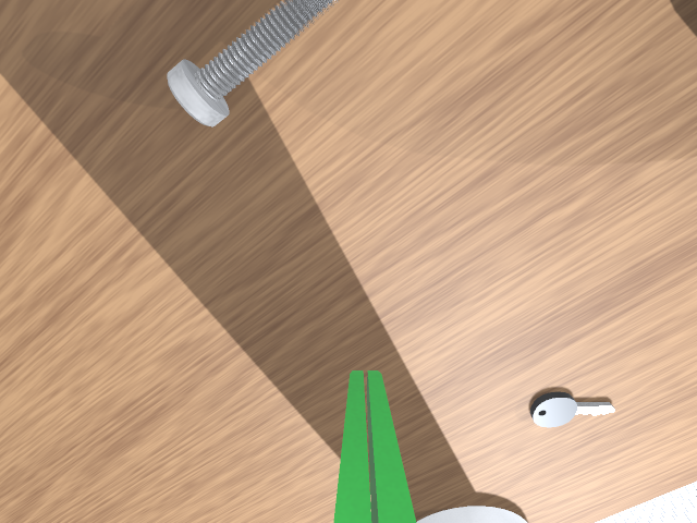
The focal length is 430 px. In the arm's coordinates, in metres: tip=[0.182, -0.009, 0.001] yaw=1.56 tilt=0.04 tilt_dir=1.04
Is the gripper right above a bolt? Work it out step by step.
Bolt: at (239, 60)
Where the gripper would land: (349, 211)
Gap right in the picture ≈ -0.033 m
Gap up in the picture ≈ 0.053 m
Picture right, in the arm's axes = (cos(yaw), sin(yaw)) = (cos(1.56), sin(1.56)) = (0.011, 1.000)
Picture up, in the arm's axes = (-sin(yaw), cos(yaw)) = (-1.000, 0.011)
Move = gap right · picture right + gap up · picture up = -0.033 · (0.011, 1.000) + 0.053 · (-1.000, 0.011) = (-0.053, -0.032) m
Target = tip + move = (0.182, -0.009) + (-0.053, -0.032) = (0.129, -0.041) m
Length of the move = √((-0.053)² + (-0.032)²) = 0.062 m
Lined up (within 0.02 m)? 0.062 ≥ 0.02, so no
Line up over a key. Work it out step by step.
Key: at (563, 409)
Where the gripper would land: (349, 211)
Gap right in the picture ≈ 0.108 m
Gap up in the picture ≈ -0.105 m
Picture right, in the arm's axes = (cos(yaw), sin(yaw)) = (cos(1.56), sin(1.56)) = (0.011, 1.000)
Picture up, in the arm's axes = (-sin(yaw), cos(yaw)) = (-1.000, 0.011)
Move = gap right · picture right + gap up · picture up = 0.108 · (0.011, 1.000) + (-0.105) · (-1.000, 0.011) = (0.106, 0.107) m
Target = tip + move = (0.182, -0.009) + (0.106, 0.107) = (0.288, 0.098) m
Length of the move = √(0.106² + 0.107²) = 0.151 m
Lined up before moving (within 0.02 m)? 0.151 ≥ 0.02, so no
